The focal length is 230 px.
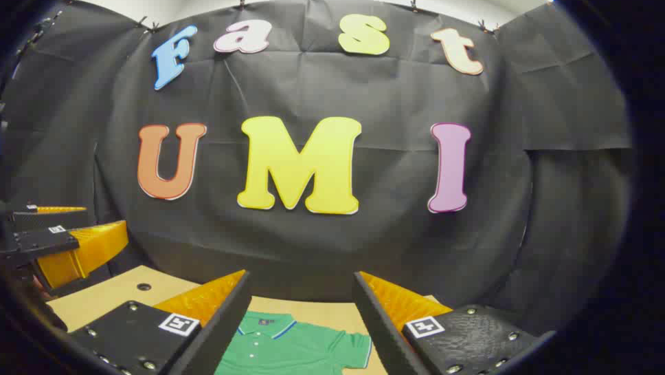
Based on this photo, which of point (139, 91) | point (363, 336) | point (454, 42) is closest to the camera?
point (363, 336)

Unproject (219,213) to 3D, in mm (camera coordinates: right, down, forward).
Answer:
(-340, 94, 602)

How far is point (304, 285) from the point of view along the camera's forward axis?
2.054 ft

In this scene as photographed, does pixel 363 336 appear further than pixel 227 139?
No

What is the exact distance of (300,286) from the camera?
62.6cm

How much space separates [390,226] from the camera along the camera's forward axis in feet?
2.04

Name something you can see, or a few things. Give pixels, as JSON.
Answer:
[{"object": "shirt", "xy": [282, 371]}]

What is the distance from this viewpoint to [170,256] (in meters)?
0.59

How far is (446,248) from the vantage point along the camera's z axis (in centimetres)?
63.4

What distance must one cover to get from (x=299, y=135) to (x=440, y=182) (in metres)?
0.46

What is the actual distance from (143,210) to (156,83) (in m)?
0.58

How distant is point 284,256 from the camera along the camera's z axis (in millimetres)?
614

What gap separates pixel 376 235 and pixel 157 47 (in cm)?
126.8

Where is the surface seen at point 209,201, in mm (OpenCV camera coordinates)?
(-374, 55, 600)

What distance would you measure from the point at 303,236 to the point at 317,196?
0.14 meters

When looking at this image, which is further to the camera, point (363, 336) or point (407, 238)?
point (407, 238)

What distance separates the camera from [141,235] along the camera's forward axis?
1.869 feet

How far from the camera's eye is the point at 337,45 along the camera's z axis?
64.5 centimetres
